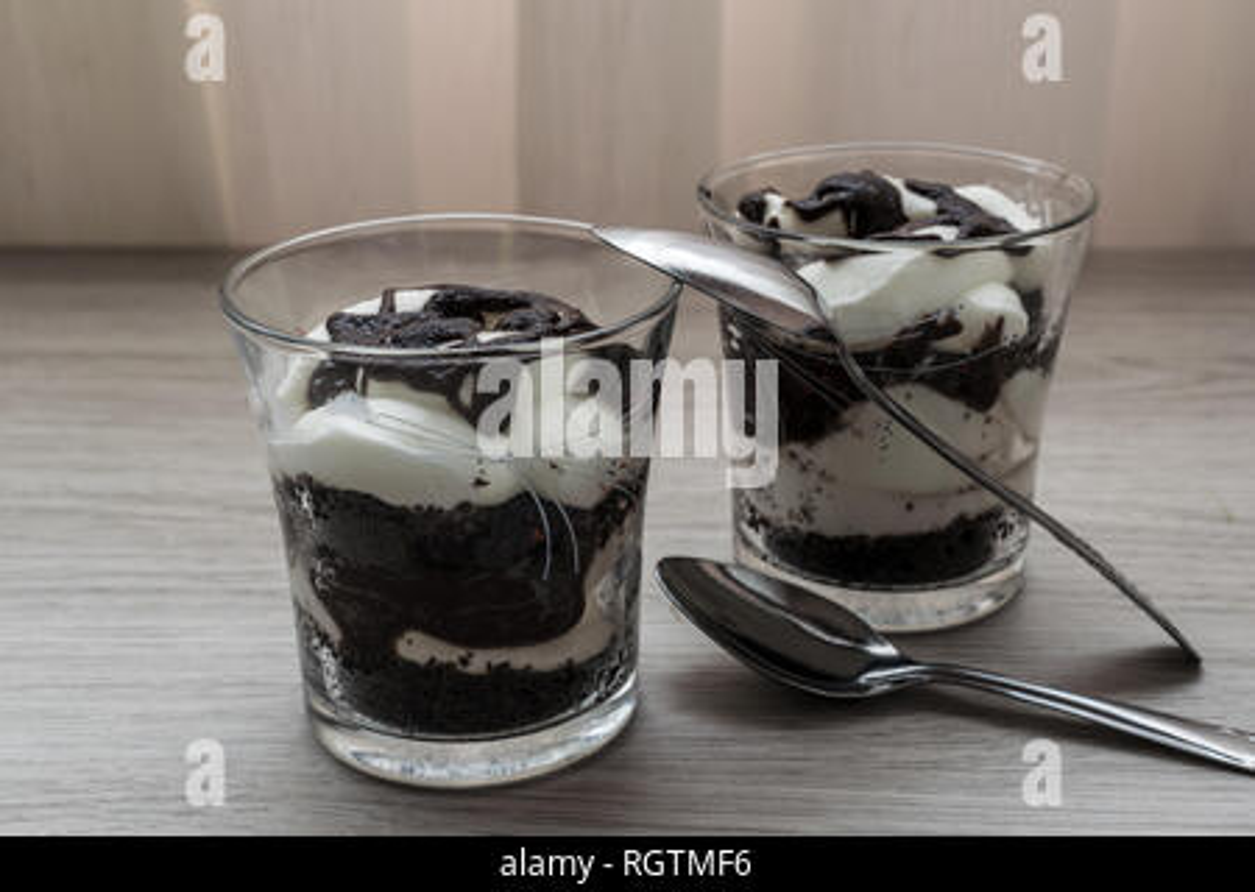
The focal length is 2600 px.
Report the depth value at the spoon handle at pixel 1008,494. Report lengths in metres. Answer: 0.486
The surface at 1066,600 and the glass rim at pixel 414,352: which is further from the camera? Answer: surface at 1066,600
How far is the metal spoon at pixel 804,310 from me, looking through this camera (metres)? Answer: 0.469
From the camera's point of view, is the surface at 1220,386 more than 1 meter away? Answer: no
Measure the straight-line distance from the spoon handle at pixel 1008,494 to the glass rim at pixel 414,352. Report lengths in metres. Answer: 0.126
